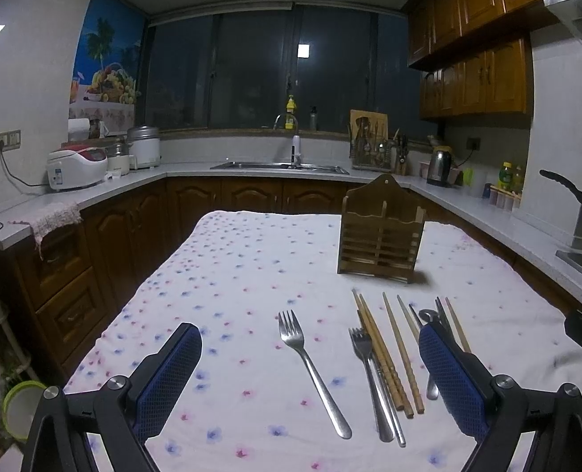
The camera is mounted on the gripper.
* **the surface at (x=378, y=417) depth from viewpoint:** 213mm
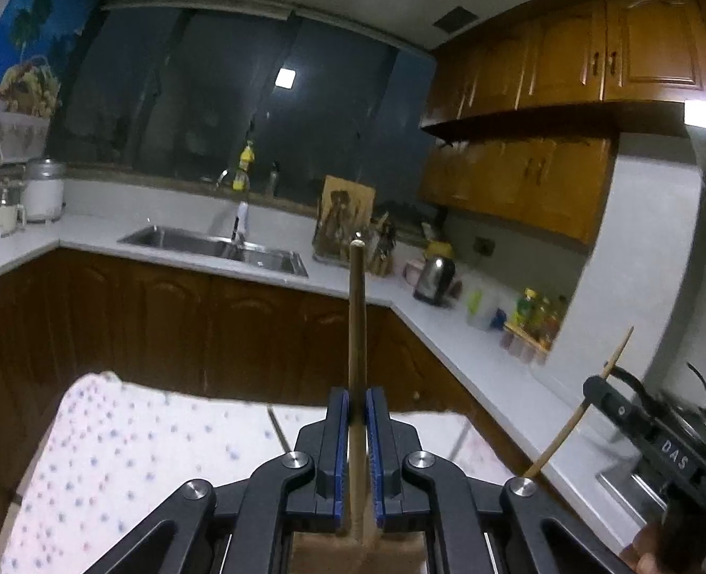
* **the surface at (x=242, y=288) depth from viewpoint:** 1179mm
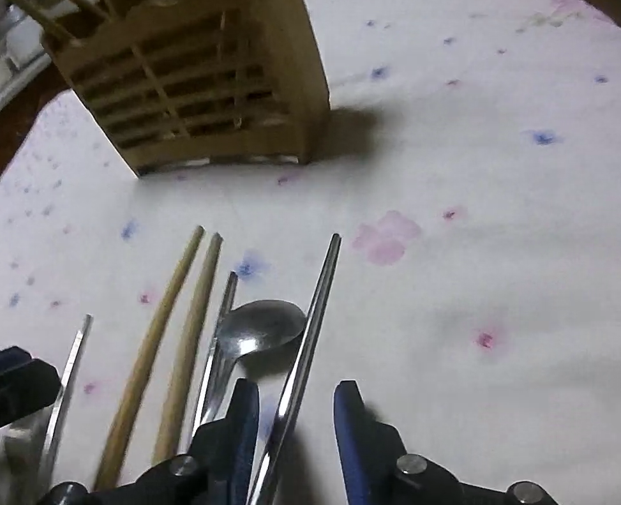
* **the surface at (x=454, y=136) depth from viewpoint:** 203mm
